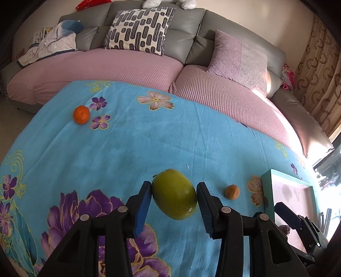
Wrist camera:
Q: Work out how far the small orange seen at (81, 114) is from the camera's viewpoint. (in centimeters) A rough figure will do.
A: ~19 centimeters
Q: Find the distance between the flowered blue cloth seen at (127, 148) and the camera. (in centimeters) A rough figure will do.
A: ~20 centimeters
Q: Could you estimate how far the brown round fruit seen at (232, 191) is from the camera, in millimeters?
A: ~186 millimeters
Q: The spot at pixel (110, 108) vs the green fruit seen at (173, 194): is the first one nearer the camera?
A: no
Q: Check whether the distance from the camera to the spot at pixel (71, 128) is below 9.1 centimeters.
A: no
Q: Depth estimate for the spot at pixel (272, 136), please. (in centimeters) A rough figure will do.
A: ~39 centimeters
